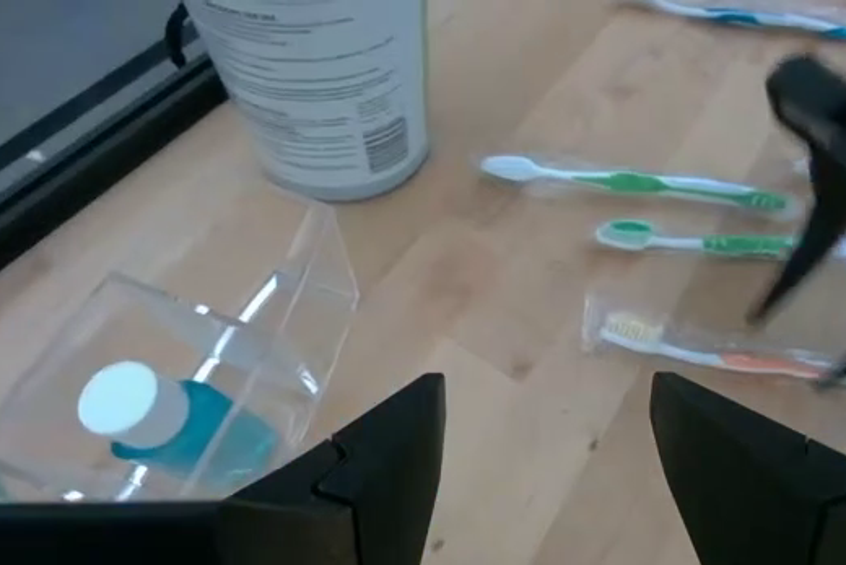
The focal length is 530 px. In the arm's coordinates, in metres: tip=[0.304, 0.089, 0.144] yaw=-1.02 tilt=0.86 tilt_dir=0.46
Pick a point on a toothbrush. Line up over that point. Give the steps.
Toothbrush: pixel (513, 168)
Where the gripper would land: (487, 497)
Gap right in the image ≈ 0.012 m
Gap up in the image ≈ 0.185 m
Image right, in the arm's axes = (cos(yaw), sin(yaw)) = (cos(-1.02), sin(-1.02)) = (0.523, -0.852)
Image up, in the arm's axes = (-sin(yaw), cos(yaw)) = (0.852, 0.523)
Move = gap right × image right + gap up × image up = 0.012 × (0.523, -0.852) + 0.185 × (0.852, 0.523) = (0.164, 0.087) m
Goal = tip + move = (0.304, 0.089) + (0.164, 0.087) = (0.468, 0.176) m
Distance to move = √(0.164² + 0.087²) = 0.186 m
Already lined up (within 0.02 m)? 0.186 ≥ 0.02, so no
